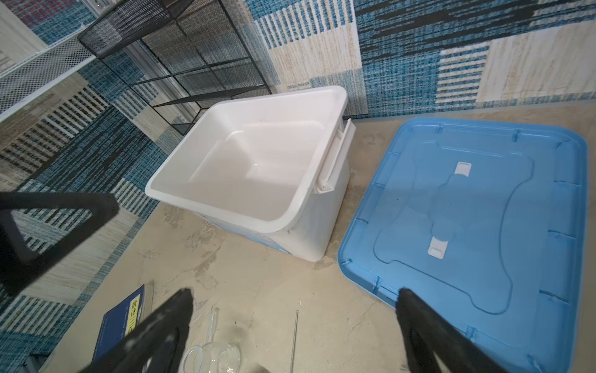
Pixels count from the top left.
<question>Going by depth from the camera, is the surface at (x=249, y=131) the nearer one relative to the surface at (x=85, y=229)? Reply YES or NO.</question>
<answer>NO.</answer>
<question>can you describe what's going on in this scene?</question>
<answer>an open, empty white plastic tub sits on a beige surface with a blue lid lying next to it. there's a black wire rack behind it and a woven blue and cream patterned fabric in the background. a few smaller items, including a dark blue book-like thing and something clear, are near the bottom edge.</answer>
<question>I need to know: is the surface at (x=115, y=318) nearer the camera than the surface at (x=152, y=100) is? Reply YES or NO.</question>
<answer>YES.</answer>
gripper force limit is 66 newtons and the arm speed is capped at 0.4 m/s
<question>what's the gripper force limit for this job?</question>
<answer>66 newtons</answer>
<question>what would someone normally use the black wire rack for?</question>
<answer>it's normally used for holding or organizing things on its shelves.</answer>
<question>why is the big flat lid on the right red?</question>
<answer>it isn't red, the lid on the right is blue.</answer>
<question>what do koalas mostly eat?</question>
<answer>koalas mostly eat eucalyptus leaves.</answer>
<question>Which is nearest the camera out of the point at (x=133, y=311) and the surface at (x=215, y=62)?</question>
<answer>The point at (x=133, y=311).</answer>
